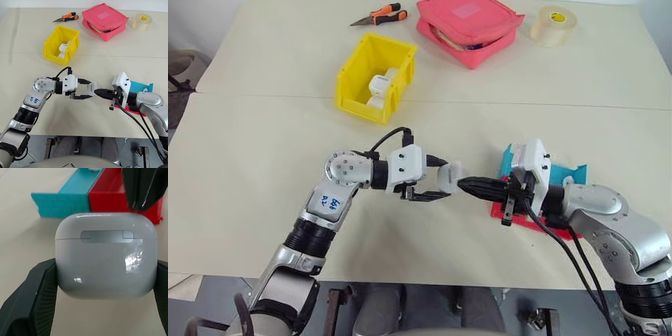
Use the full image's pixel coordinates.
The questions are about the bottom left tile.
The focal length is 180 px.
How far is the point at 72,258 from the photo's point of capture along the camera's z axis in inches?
3.45

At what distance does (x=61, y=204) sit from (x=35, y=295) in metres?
0.208

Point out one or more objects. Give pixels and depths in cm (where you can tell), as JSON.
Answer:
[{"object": "red tray", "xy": [106, 195]}, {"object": "blue tray", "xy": [66, 199], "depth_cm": 24.5}]

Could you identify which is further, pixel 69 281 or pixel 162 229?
pixel 162 229

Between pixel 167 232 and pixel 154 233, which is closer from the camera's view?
pixel 154 233

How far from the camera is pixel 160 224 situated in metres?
0.215

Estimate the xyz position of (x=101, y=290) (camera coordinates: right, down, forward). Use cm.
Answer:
(0.9, 1.9, 8.7)

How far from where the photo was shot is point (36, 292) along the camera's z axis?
0.215 feet

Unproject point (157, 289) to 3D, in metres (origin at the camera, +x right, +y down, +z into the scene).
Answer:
(0.038, 0.019, 0.090)

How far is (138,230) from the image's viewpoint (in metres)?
0.086

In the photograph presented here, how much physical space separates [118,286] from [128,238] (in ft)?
0.076

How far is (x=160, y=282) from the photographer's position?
8.7 centimetres

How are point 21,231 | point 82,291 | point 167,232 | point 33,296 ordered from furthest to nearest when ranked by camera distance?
point 21,231 → point 167,232 → point 82,291 → point 33,296

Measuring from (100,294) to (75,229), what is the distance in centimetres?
3.4

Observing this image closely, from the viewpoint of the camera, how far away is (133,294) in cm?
8.5

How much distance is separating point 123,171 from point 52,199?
0.174m

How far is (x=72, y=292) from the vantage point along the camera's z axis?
0.296 feet

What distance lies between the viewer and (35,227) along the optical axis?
27.5 cm
